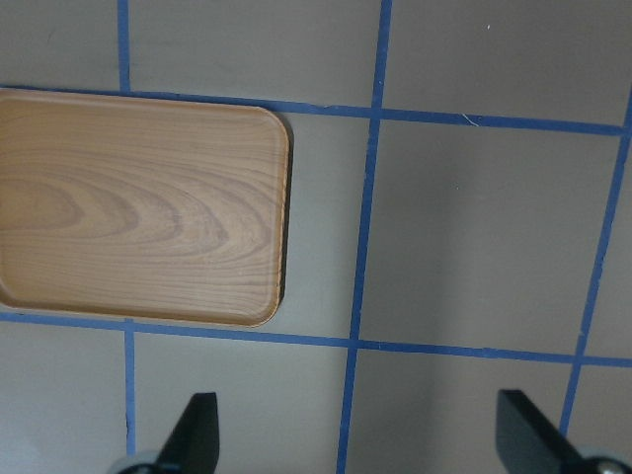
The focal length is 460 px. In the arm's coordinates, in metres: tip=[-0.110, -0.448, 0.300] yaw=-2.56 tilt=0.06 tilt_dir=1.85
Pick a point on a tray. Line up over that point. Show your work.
Tray: pixel (143, 204)
Going straight down, the gripper lands at: (338, 241)
Gap right in the picture ≈ -0.197 m
Gap up in the picture ≈ 0.042 m
Picture right, in the arm's axes = (cos(yaw), sin(yaw)) = (cos(-2.56), sin(-2.56)) = (-0.836, -0.549)
Picture up, in the arm's axes = (-sin(yaw), cos(yaw)) = (0.549, -0.836)
Move = gap right * picture right + gap up * picture up = -0.197 * (-0.836, -0.549) + 0.042 * (0.549, -0.836) = (0.188, 0.073) m
Target = tip + move = (-0.110, -0.448) + (0.188, 0.073) = (0.078, -0.375) m
Distance to move = sqrt(0.188^2 + 0.073^2) = 0.202 m
Lined up to begin with (within 0.02 m)? 0.202 >= 0.02, so no
